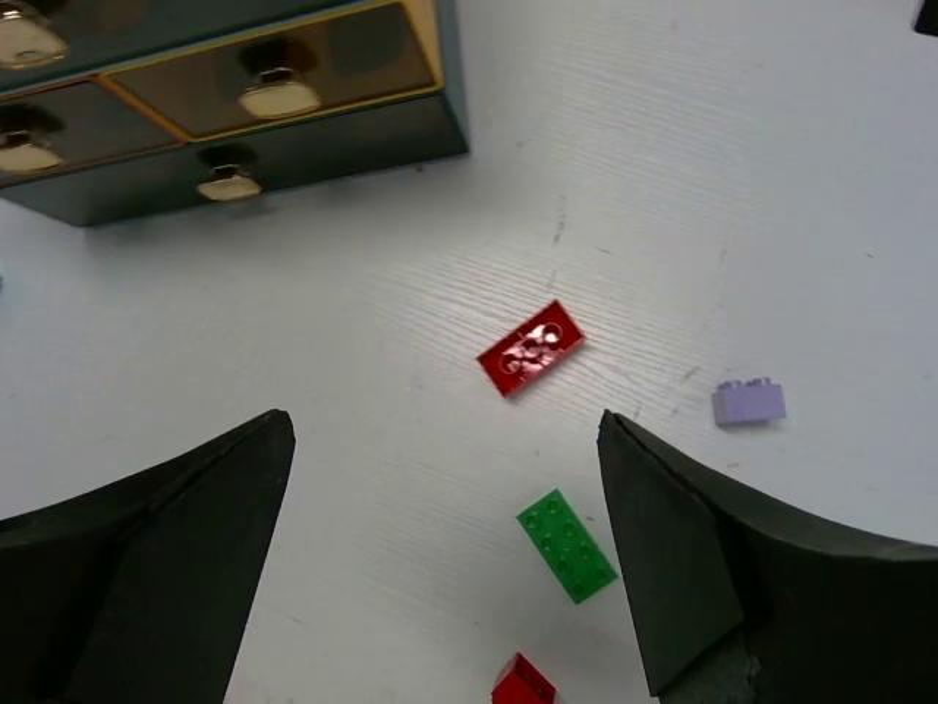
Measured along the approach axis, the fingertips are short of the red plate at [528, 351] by 15.3 cm.
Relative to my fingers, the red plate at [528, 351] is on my right.
